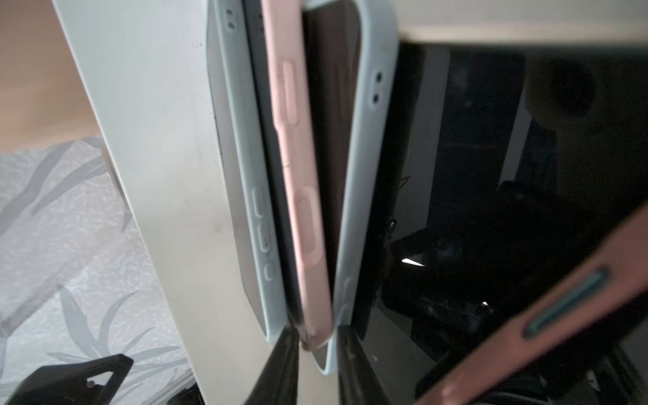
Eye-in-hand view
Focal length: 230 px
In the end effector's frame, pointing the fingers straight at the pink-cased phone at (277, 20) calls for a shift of 1.2 cm to the left and 10.3 cm up.
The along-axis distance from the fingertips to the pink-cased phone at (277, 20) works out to 1.9 cm.
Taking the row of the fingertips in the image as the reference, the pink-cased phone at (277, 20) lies above it.
